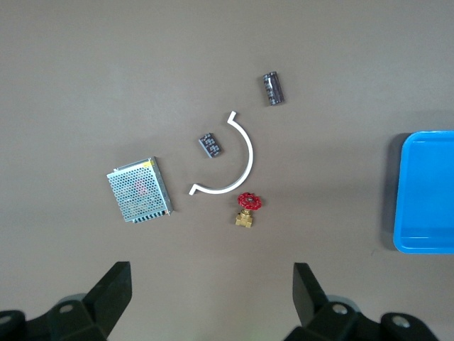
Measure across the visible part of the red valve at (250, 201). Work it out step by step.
Real size ~ 4.9 cm
Edges: (237, 201), (260, 201)
Apparent size = 260 - 237 = 23 px
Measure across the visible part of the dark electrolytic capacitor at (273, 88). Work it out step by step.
Real size ~ 6.1 cm
Edges: (269, 73), (277, 103)
Apparent size = sqrt((277 - 269)**2 + (103 - 73)**2) = 31 px
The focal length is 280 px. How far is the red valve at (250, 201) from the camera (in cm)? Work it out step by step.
Distance from the camera = focal length * real size / apparent size = 280 * 4.9 / 23 = 59.7 cm
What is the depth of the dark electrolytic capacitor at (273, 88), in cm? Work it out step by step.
Distance from the camera = focal length * real size / apparent size = 280 * 6.1 / 31 = 55.1 cm
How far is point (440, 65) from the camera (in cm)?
55.1
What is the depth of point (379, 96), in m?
0.565
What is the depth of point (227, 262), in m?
0.643
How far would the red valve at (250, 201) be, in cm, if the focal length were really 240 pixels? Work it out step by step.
Distance from the camera = focal length * real size / apparent size = 240 * 4.9 / 23 = 51.1 cm
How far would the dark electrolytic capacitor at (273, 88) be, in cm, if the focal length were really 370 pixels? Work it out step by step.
Distance from the camera = focal length * real size / apparent size = 370 * 6.1 / 31 = 72.8 cm
